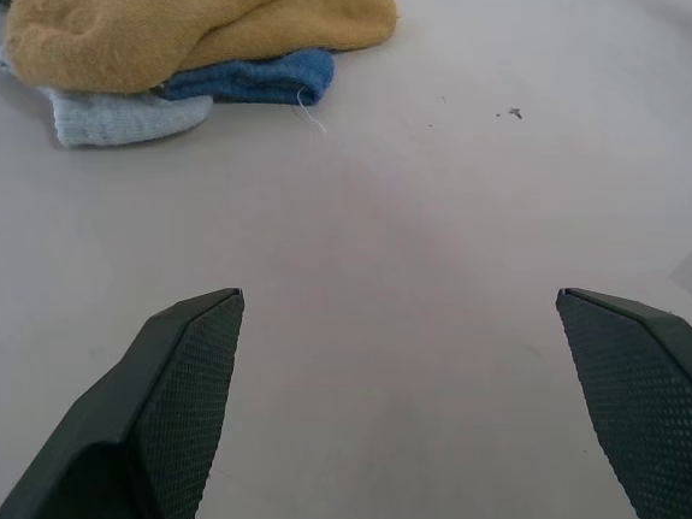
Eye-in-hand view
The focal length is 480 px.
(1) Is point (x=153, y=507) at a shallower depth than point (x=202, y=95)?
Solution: Yes
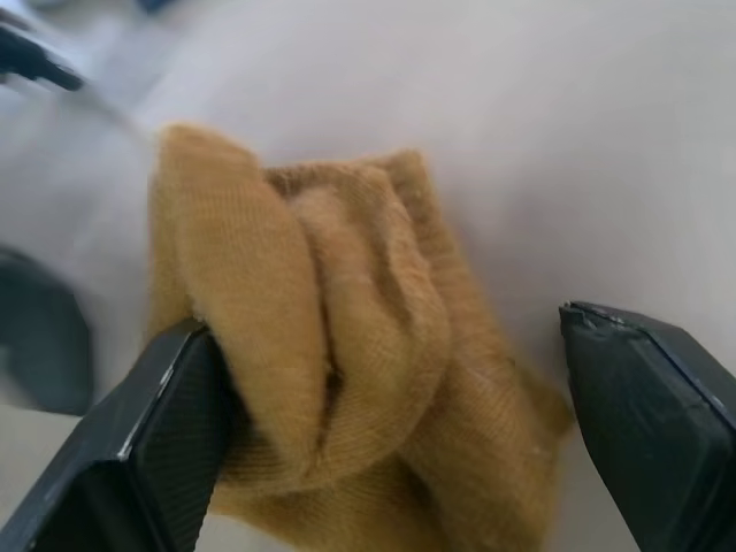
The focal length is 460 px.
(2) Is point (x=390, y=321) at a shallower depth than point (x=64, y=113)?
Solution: Yes
